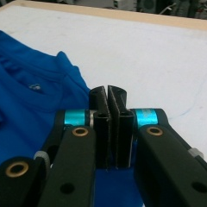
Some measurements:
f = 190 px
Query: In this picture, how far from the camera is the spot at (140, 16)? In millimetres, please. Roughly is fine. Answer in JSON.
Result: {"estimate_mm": 394}
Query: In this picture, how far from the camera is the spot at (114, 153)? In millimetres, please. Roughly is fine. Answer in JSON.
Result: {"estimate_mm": 87}
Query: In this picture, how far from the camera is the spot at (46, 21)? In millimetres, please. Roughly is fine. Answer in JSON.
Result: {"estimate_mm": 449}
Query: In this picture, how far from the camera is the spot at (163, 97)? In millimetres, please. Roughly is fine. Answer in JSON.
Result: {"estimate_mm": 235}
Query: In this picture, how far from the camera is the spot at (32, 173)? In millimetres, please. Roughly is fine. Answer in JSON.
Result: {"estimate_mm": 53}
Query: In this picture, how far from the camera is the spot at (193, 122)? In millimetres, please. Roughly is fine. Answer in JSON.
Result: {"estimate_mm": 207}
